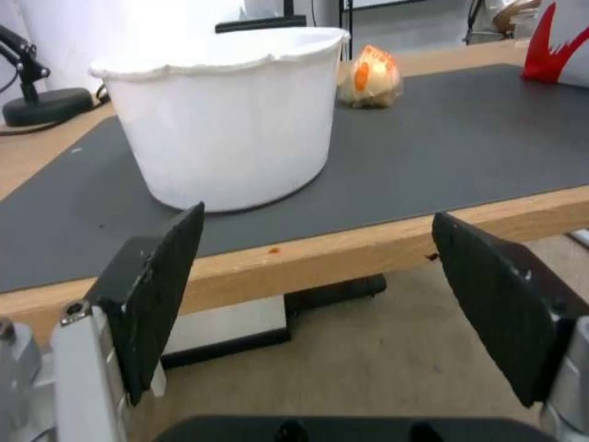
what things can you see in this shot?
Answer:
a big white tub, a small wrapped item with orange on it, a table with a dark grey top, a black lamp-like base and the gripper's black fingers.
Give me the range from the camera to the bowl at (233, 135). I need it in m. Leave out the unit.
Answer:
0.226
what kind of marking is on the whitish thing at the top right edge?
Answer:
it has a bright red, jagged shape on it.
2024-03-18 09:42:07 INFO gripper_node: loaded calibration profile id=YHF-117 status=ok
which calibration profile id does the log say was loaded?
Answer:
the log says the calibration profile id is YHF-117.
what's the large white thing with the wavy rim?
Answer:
a white plastic tub or bowl
